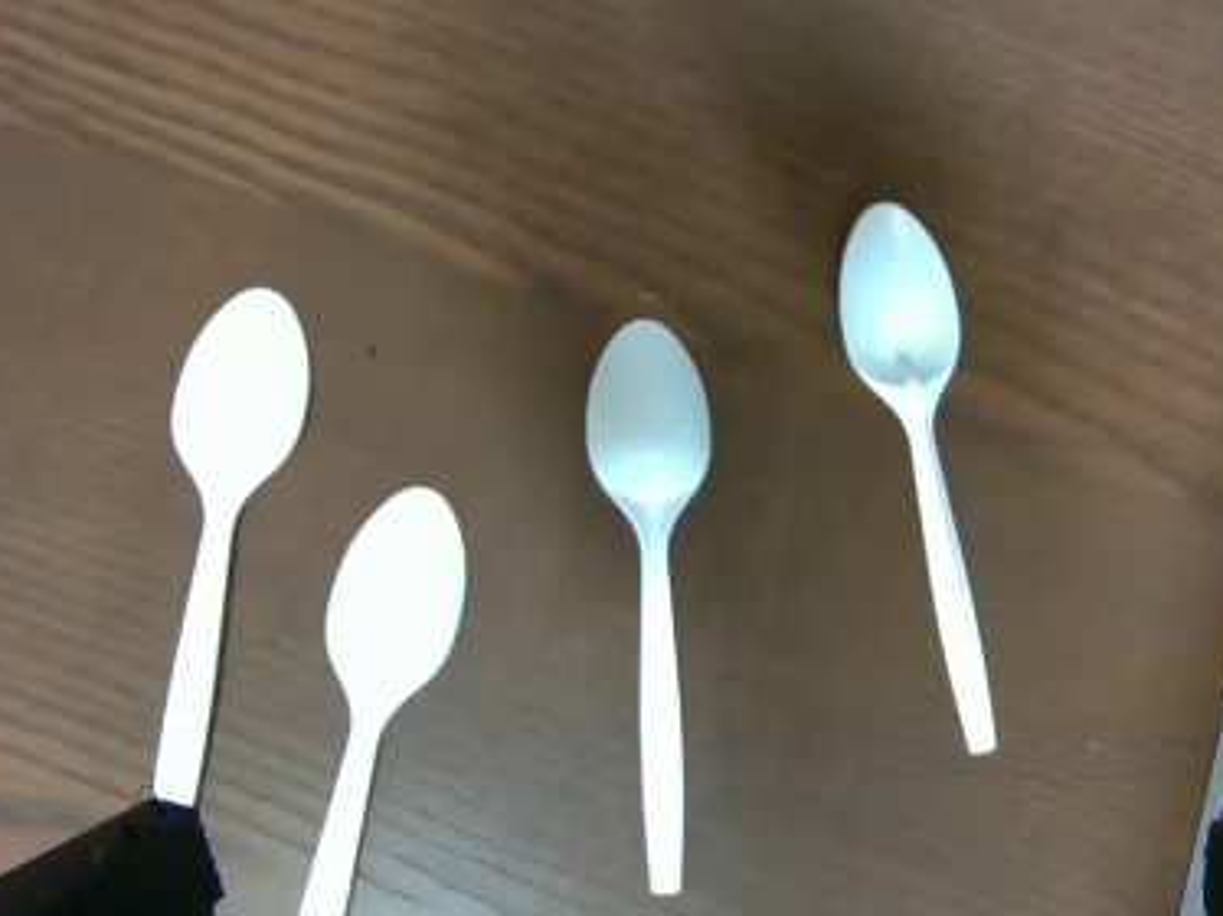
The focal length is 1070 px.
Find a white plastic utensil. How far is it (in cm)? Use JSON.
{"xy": [897, 276], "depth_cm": 32.9}
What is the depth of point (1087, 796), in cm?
31.9
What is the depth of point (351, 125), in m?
0.332
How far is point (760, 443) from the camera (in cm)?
32.7
